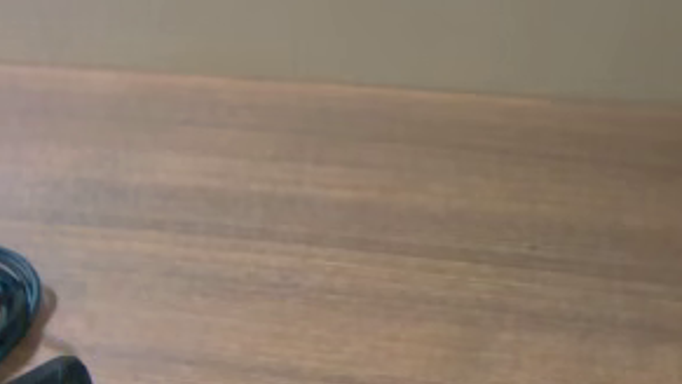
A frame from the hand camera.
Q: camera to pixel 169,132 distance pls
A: 59 centimeters
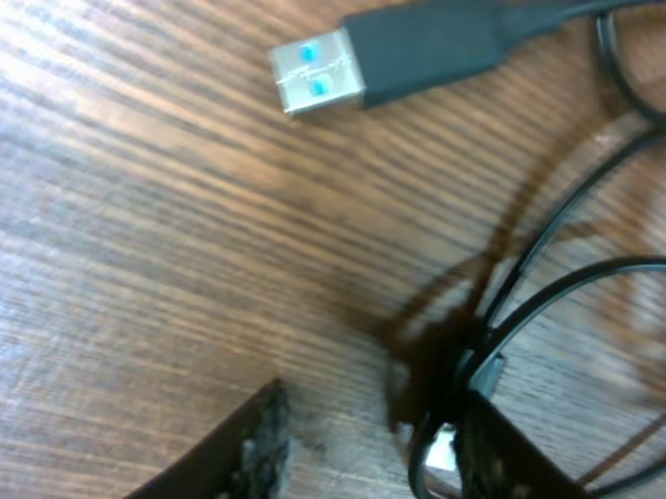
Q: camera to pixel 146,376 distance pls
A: 9 centimeters
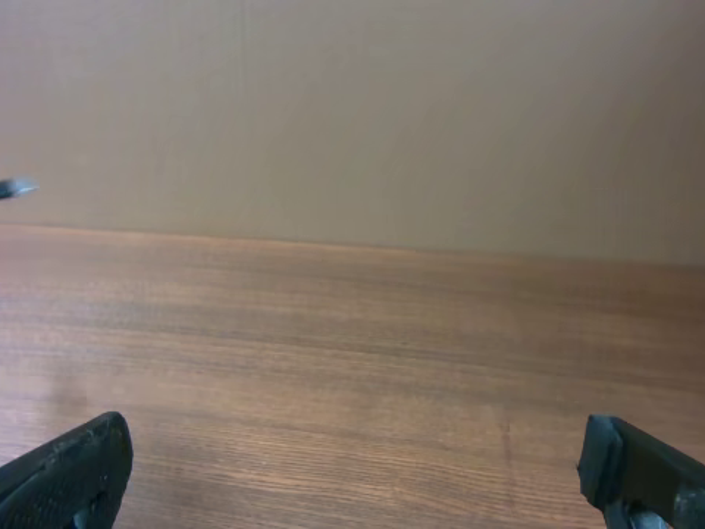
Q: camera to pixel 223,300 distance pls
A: 51 centimeters
